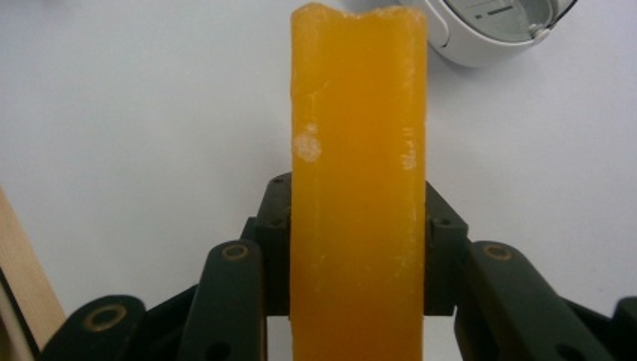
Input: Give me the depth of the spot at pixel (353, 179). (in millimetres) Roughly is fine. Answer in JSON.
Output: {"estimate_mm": 73}
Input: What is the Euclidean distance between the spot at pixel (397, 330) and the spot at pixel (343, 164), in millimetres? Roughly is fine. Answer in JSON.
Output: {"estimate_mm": 39}
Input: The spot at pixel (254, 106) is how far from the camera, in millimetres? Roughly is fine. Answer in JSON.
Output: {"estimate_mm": 214}
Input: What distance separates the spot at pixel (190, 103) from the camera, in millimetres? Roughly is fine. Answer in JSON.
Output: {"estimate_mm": 213}
